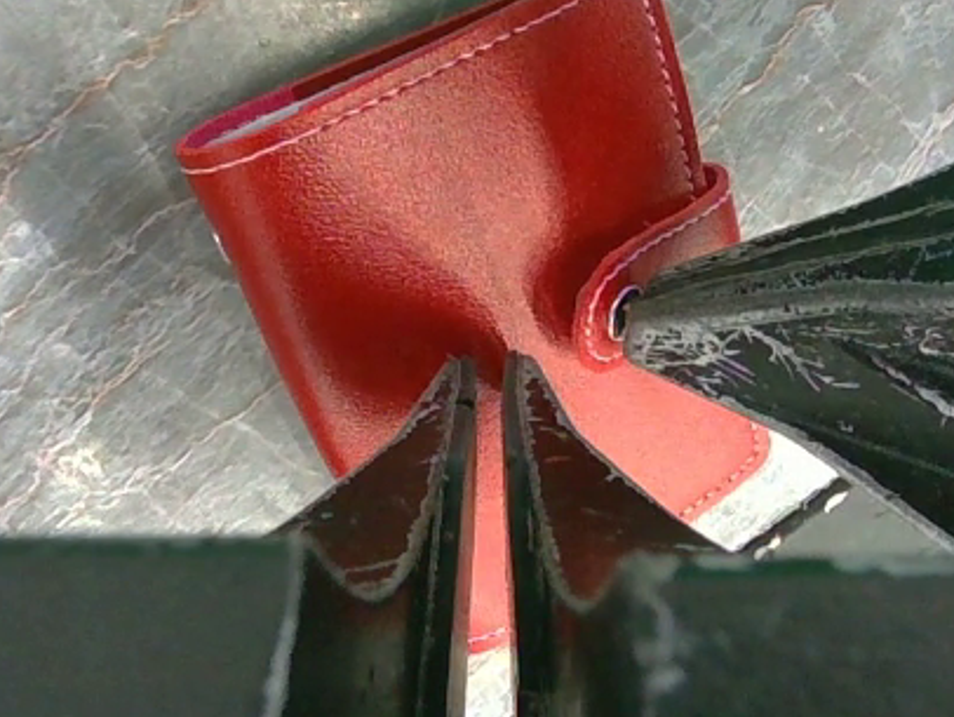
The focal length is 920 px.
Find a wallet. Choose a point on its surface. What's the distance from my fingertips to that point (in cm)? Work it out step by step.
Where the fingertips would meet: pixel (487, 385), depth: about 14.9 cm
Wallet: pixel (468, 191), depth: about 13.9 cm
Ahead = object depth - fingertip depth = 13.9 - 14.9 = -1.0 cm
Right of the fingertips: about -0.3 cm
Down from the fingertips: about -3.0 cm
Straight-line distance = sqrt(ahead^2 + right^2 + down^2) = sqrt((-1.0)^2 + (-0.3)^2 + (-3.0)^2) = 3.2 cm
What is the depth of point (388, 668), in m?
0.049
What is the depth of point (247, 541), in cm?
3.4
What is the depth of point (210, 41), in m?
0.132
